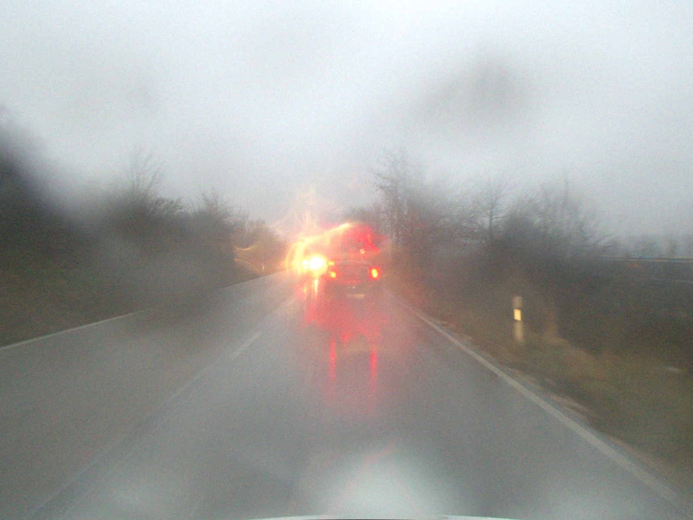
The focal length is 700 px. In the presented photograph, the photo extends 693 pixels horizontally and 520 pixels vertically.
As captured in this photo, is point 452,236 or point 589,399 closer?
point 589,399

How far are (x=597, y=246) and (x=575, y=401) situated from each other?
12215 mm

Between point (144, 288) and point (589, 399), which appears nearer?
point (589, 399)

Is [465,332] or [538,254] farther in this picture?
[538,254]

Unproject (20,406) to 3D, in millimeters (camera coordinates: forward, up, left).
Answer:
(7286, -1440, 3370)

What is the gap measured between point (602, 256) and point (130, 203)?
24.8 m

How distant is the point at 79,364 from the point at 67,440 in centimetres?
440

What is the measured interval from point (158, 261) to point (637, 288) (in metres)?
28.8

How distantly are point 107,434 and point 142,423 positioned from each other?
1.52ft

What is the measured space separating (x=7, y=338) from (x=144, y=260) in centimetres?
2444

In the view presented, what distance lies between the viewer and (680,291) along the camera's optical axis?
13834 millimetres

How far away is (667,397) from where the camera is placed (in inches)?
294

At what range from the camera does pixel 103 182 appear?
31.3 meters

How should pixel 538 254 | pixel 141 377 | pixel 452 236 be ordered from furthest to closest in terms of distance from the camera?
1. pixel 452 236
2. pixel 538 254
3. pixel 141 377

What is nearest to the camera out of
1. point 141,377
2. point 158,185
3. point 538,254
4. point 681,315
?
point 141,377

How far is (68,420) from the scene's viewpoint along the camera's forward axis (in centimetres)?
662

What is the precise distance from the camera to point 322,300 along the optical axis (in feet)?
61.3

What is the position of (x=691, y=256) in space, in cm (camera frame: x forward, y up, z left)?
(1390, 6, -692)

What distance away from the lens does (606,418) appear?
7051mm

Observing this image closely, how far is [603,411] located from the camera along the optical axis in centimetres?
722

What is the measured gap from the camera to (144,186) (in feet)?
119

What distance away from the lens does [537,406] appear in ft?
24.4

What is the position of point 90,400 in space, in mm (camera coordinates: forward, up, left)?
(7476, -1417, 2716)
